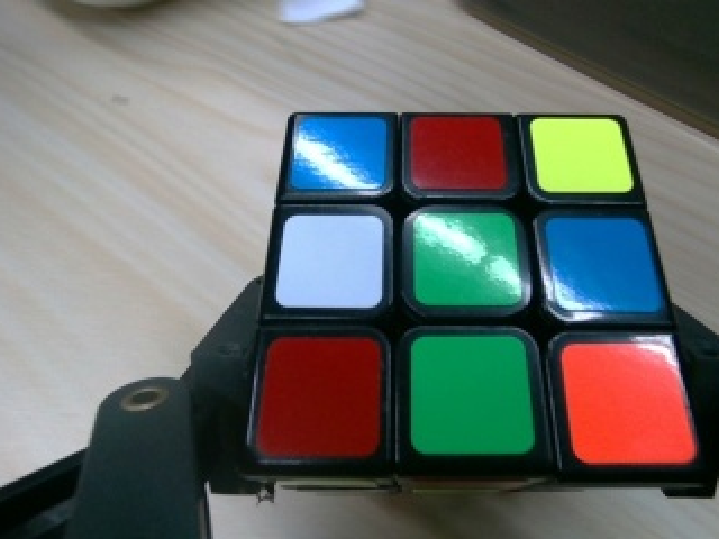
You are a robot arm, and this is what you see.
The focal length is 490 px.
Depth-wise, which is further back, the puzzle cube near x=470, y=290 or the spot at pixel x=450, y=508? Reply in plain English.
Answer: Comparing how far the puzzle cube near x=470, y=290 and the spot at pixel x=450, y=508 are from the camera, the farther is the spot at pixel x=450, y=508.
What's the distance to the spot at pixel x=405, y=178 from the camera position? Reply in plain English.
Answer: Looking through the camera, the spot at pixel x=405, y=178 is about 3.1 inches away.
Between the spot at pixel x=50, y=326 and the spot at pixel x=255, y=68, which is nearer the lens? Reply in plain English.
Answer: Between the spot at pixel x=255, y=68 and the spot at pixel x=50, y=326, the one more in the foreground is the spot at pixel x=50, y=326.
